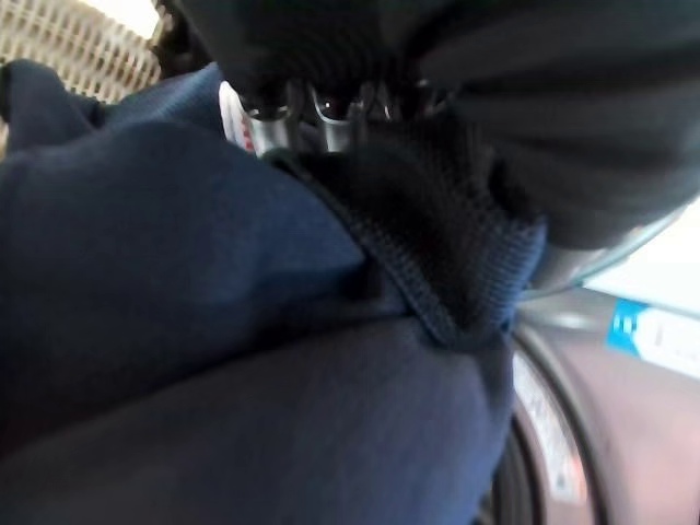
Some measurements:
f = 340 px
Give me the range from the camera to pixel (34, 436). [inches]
approximately 2.1 inches
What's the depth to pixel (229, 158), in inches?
approximately 2.8 inches
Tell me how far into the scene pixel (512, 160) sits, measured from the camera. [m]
approximately 0.067 metres
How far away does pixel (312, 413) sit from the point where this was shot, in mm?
approximately 62 millimetres
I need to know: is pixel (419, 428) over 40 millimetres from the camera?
yes
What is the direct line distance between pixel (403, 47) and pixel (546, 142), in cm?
approximately 3.1 centimetres
